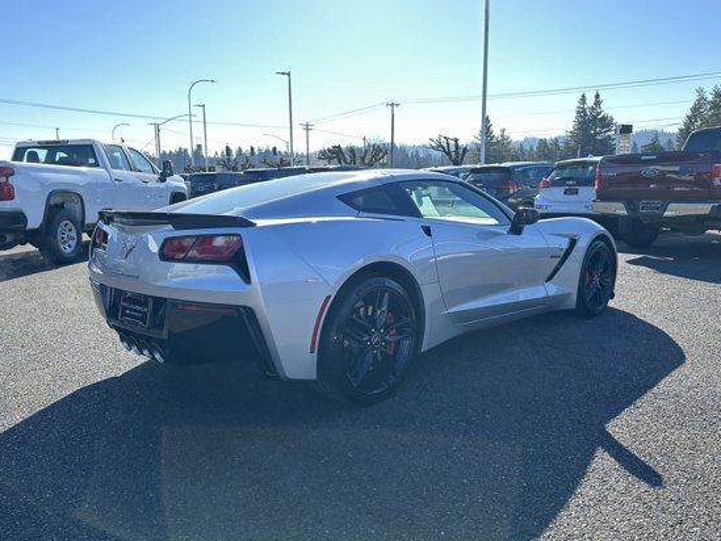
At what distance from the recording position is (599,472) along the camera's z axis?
2767mm

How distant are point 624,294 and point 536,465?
4.24m

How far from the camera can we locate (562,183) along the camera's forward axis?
11.6 metres

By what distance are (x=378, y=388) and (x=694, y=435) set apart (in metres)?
1.66

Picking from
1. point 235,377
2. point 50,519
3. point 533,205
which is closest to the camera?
point 50,519

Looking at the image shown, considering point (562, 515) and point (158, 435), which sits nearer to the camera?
point (562, 515)

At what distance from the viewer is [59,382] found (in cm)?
387

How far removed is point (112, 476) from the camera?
272 cm

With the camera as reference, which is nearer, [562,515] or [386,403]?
[562,515]

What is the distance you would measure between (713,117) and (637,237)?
237ft

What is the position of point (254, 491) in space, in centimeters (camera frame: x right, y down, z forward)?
(-46, 96, 261)

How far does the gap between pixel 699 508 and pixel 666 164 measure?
7275 mm

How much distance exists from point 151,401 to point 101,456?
675 millimetres

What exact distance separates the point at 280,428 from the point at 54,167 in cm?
745

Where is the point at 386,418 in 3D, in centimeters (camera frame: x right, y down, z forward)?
(14, 82, 334)

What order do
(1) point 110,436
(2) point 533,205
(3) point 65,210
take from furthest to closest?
1. (2) point 533,205
2. (3) point 65,210
3. (1) point 110,436

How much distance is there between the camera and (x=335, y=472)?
278 centimetres

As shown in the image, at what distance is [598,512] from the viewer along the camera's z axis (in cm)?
246

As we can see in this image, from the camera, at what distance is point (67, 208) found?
910 centimetres

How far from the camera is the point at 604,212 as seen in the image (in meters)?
9.56

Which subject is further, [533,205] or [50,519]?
[533,205]

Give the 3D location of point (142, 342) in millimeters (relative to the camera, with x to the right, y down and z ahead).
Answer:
(-1241, 407, 3390)

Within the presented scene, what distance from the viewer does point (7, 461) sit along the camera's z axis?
285 centimetres
